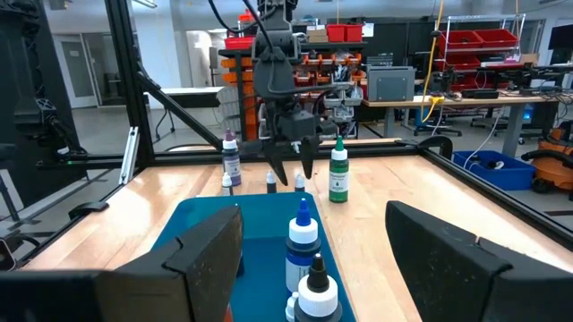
Operator: How far in front of the tool tip does the blue bottle near 303,241 sit along the gripper's axis, ignoring sideways offset?
Robot: 13.0 centimeters
Operator: Gripper-frame vertical error to the blue bottle near 303,241?
Robot: down 10.7 centimeters
